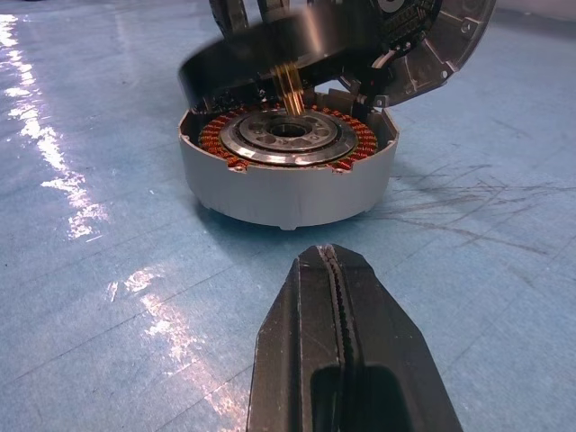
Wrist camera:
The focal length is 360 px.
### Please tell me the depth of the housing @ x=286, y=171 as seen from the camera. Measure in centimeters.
12.1 cm

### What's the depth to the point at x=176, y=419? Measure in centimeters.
9.4 cm

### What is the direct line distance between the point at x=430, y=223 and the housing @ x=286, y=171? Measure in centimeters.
7.4 cm

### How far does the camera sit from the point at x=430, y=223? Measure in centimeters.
15.5 cm

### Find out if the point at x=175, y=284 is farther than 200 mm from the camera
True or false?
false

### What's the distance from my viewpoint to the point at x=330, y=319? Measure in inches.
2.7 in

